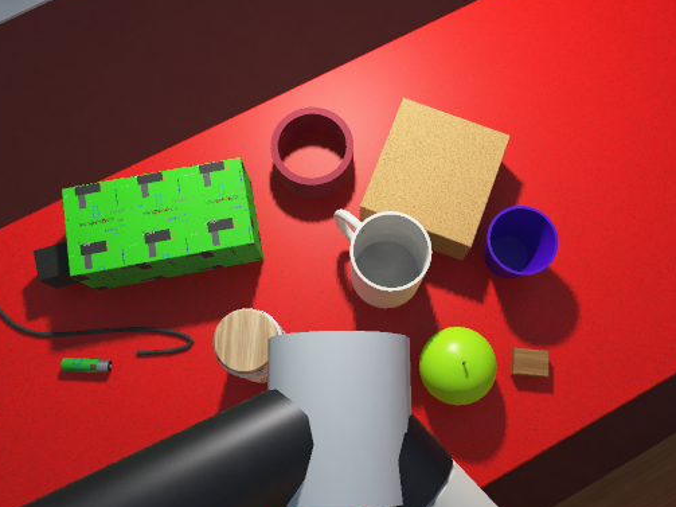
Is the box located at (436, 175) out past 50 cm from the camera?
yes
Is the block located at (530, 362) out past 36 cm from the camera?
yes
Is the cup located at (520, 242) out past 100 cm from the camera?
no
